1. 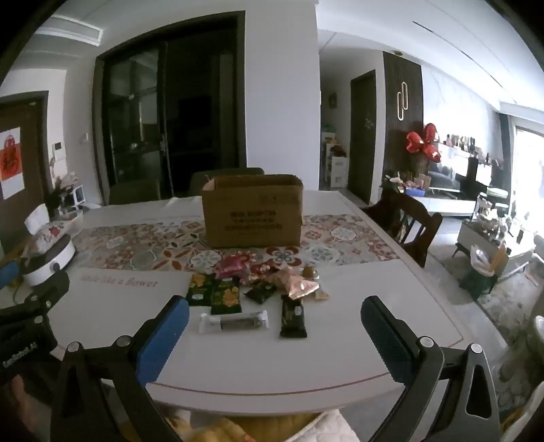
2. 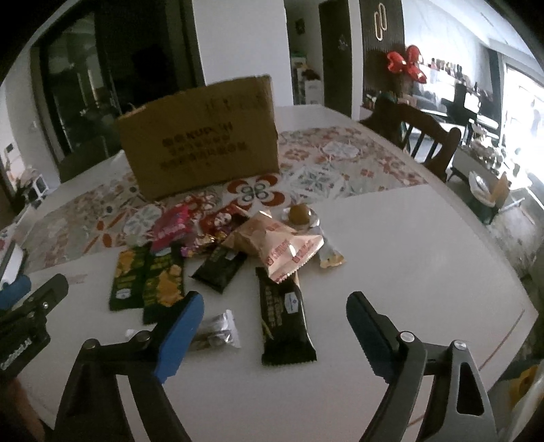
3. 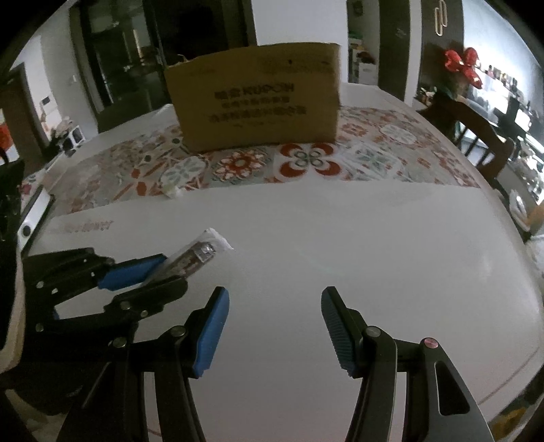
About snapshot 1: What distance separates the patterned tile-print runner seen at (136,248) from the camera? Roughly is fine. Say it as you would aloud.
fifty-two centimetres
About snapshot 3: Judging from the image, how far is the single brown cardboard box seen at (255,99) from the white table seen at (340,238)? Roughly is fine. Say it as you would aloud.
twenty centimetres
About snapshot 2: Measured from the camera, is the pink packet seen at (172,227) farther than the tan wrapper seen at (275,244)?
yes
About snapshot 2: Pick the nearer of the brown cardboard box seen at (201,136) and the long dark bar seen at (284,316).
the long dark bar
